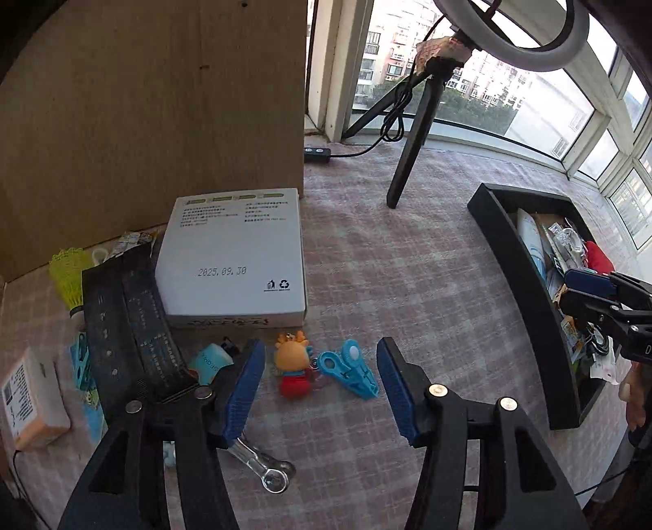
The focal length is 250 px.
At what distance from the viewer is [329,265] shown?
22.9cm

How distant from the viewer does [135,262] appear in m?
0.158

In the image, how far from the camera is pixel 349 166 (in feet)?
0.983

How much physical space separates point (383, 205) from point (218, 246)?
0.183 meters

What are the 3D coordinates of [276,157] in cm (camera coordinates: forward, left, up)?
(21.8, 4.4, 11.3)

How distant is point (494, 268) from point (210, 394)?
30.9 cm

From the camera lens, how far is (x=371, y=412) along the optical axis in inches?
6.78

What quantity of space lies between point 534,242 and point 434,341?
0.714ft

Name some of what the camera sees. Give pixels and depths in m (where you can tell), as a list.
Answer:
- yellow feathered shuttlecock (69, 277)
- flat white cardboard box (234, 257): 0.181 m
- long black ribbed strip (131, 322): 0.133 m
- light blue plastic clip (351, 373): 0.167 m

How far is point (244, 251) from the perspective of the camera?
0.605 feet

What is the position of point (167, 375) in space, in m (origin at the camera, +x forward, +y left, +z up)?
(0.123, 0.094, -0.060)

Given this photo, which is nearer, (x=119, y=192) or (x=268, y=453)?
(x=268, y=453)

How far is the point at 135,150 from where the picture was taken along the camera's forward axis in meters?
0.159

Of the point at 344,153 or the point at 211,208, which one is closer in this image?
the point at 211,208

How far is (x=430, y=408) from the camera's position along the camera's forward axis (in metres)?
0.066

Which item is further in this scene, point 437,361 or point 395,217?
point 395,217

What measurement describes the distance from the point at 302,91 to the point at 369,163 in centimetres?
16.0

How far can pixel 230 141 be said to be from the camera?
0.623 feet
